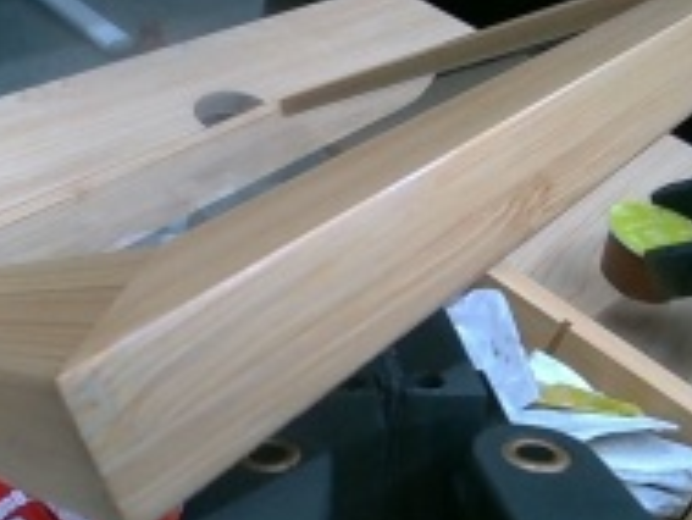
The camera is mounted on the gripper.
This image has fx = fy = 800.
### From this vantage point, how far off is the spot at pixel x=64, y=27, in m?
Around 1.828 metres.

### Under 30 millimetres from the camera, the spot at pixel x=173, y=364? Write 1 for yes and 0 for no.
0

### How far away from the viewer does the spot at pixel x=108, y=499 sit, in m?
Roughly 0.058 metres from the viewpoint.

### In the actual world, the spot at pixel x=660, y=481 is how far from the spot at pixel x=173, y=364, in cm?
Straight line: 23.0 centimetres.

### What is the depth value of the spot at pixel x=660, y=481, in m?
About 0.253 metres.

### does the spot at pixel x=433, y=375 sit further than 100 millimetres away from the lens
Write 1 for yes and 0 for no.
0

